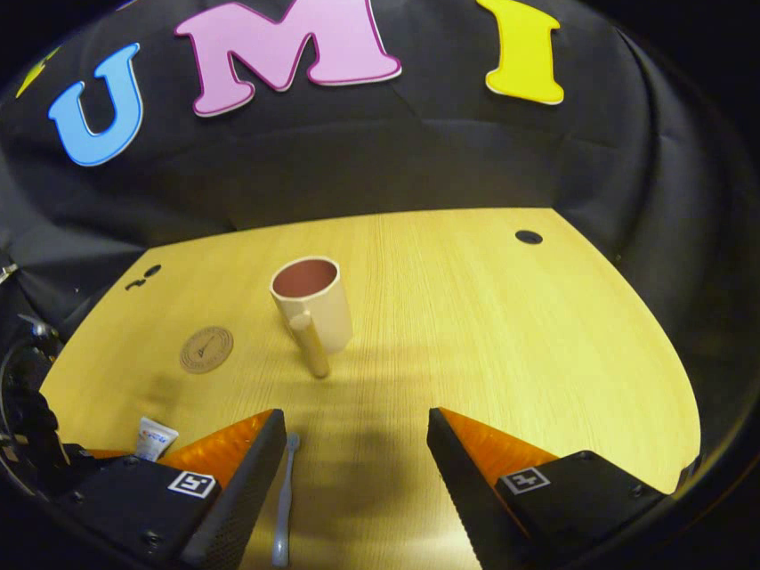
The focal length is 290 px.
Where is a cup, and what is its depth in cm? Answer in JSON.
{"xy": [304, 288], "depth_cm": 33.3}
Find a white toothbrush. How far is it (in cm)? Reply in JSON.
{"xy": [293, 436], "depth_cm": 23.8}
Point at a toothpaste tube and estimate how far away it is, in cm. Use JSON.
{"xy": [155, 435], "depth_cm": 23.6}
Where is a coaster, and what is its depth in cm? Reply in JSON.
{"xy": [206, 350], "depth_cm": 35.5}
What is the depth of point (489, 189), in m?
0.497
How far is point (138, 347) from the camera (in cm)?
38.0
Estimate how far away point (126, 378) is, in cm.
33.0
